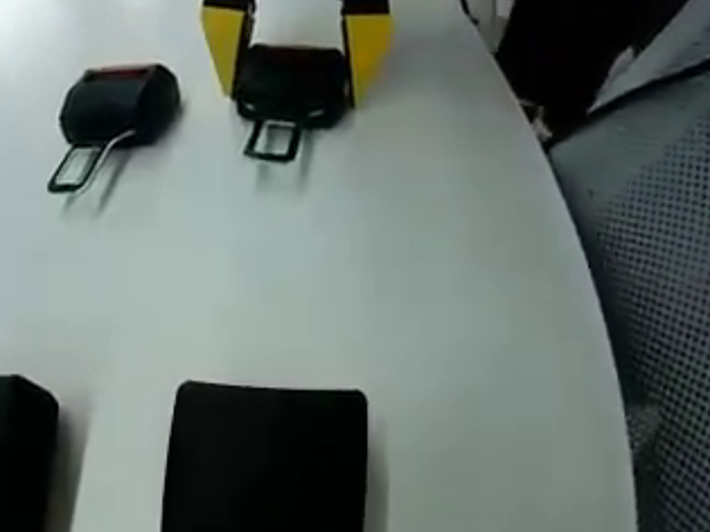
**Question:** If I'm looking through this camera, how far away is the surface at [411, 361], in inches? Tell me briefly.
**Answer:** 6.3 inches or so.

**Question:** How far is it from the surface at [136, 519] over to the surface at [411, 361], in inches? Tell me briefly.
**Answer:** Just about 4.1 inches.

**Question:** I'd like the distance from the camera to the surface at [519, 512]. Answer in inches. Tell me briefly.
**Answer:** Close to 5.3 inches.

**Question:** Camera distance of the surface at [566, 231], in inches? Answer in a sentence.
**Answer:** Its depth is about 8.3 inches.

